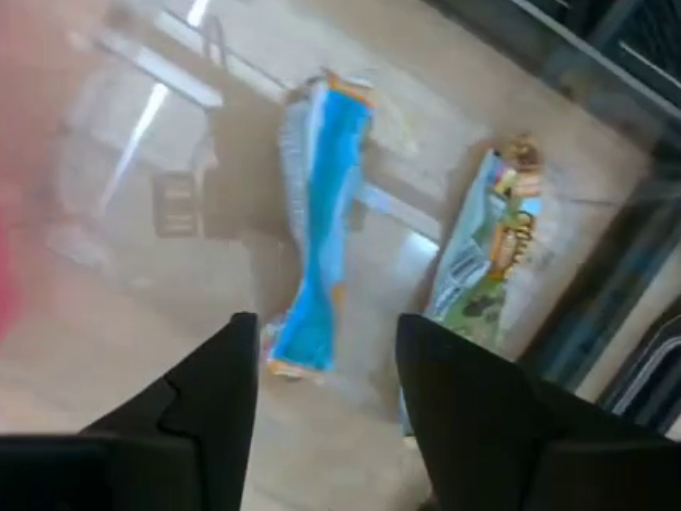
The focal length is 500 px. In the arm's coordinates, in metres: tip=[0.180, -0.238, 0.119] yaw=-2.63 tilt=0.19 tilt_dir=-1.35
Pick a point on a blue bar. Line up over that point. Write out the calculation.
Blue bar: pixel (316, 233)
Where the gripper would land: (289, 241)
Gap right in the image ≈ 0.010 m
Gap up in the image ≈ 0.006 m
Image right, in the arm's axes = (cos(yaw), sin(yaw)) = (cos(-2.63), sin(-2.63)) = (-0.872, -0.490)
Image up, in the arm's axes = (-sin(yaw), cos(yaw)) = (0.490, -0.872)
Move = gap right * image right + gap up * image up = 0.010 * (-0.872, -0.490) + 0.006 * (0.490, -0.872) = (-0.006, -0.010) m
Goal = tip + move = (0.180, -0.238) + (-0.006, -0.010) = (0.174, -0.248) m
Length of the move = sqrt((-0.006)^2 + (-0.010)^2) = 0.012 m
Already lined up (within 0.02 m)? 0.012 < 0.02, so yes
